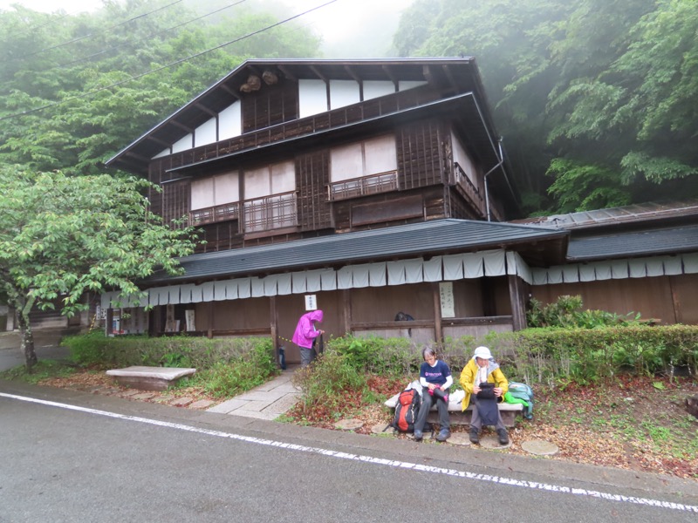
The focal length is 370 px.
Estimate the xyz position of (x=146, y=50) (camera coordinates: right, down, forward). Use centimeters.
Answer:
(-1412, -1473, 2578)

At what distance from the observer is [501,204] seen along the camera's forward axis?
68.1ft

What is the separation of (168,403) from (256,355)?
2.27m

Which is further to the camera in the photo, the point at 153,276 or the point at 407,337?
the point at 153,276

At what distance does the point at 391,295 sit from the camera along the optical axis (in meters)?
11.4

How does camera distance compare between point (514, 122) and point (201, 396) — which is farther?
point (514, 122)

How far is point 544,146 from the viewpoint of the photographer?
76.6ft

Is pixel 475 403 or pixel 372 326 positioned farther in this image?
pixel 372 326

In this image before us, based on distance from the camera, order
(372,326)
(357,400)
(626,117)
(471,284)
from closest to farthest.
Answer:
(357,400), (372,326), (471,284), (626,117)

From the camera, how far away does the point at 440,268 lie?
9.09m

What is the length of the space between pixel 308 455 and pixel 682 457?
458 cm

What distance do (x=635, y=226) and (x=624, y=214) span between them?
1171mm

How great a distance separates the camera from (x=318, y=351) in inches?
406

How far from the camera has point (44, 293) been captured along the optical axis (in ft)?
28.5

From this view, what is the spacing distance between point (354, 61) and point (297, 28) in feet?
85.2

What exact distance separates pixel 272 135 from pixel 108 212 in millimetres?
5755

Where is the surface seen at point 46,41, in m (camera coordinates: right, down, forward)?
(-19.01, -13.85, 23.28)

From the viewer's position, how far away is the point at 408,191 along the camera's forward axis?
10852 millimetres

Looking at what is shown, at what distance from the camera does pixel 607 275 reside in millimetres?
11883

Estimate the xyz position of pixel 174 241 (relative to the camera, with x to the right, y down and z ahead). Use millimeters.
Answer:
(-5755, -678, 12242)

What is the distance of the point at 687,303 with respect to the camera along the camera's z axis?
37.7ft

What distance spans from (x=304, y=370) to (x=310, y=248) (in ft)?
15.2

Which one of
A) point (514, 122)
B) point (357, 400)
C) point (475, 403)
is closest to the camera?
point (475, 403)
